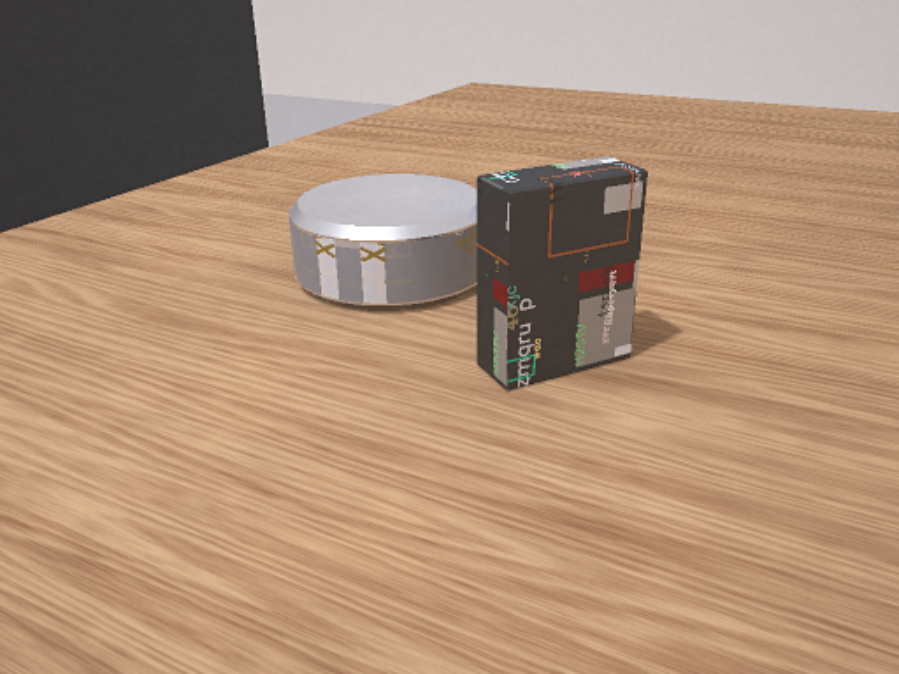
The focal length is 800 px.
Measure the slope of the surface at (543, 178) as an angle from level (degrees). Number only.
2
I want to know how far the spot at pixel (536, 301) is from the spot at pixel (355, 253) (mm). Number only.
86
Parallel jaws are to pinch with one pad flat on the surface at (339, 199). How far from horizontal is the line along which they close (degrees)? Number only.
90
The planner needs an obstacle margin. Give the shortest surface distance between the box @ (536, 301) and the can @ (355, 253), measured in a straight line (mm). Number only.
49
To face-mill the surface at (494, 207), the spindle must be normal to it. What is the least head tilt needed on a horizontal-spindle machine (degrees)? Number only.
0
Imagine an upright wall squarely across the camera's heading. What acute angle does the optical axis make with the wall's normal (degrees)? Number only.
26
